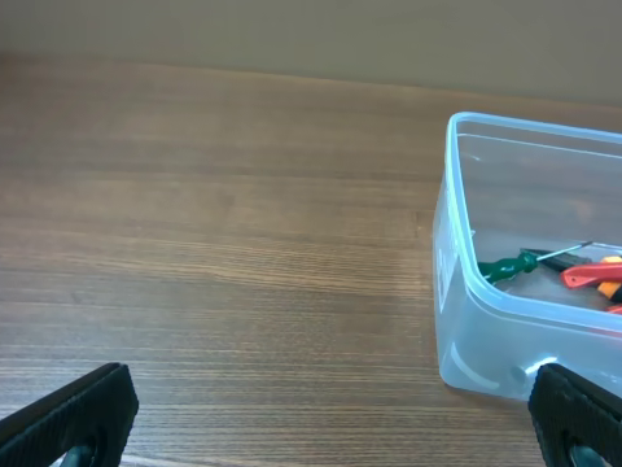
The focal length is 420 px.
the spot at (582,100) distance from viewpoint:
59.0 cm.
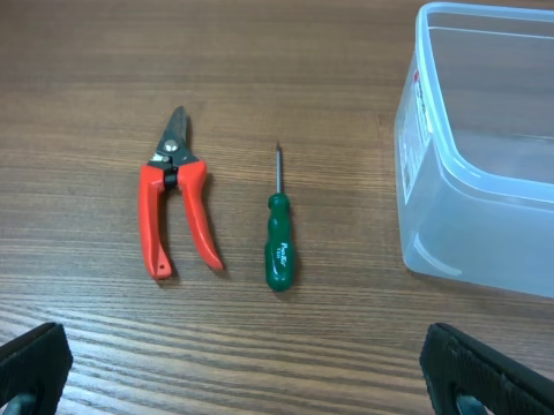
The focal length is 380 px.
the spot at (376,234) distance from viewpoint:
26.8 cm.
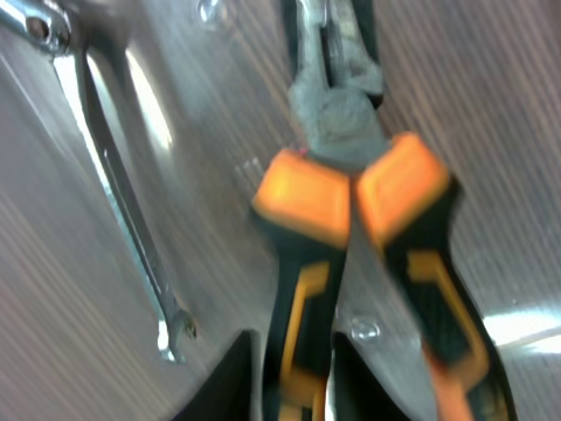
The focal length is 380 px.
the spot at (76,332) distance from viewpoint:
18.8 cm.
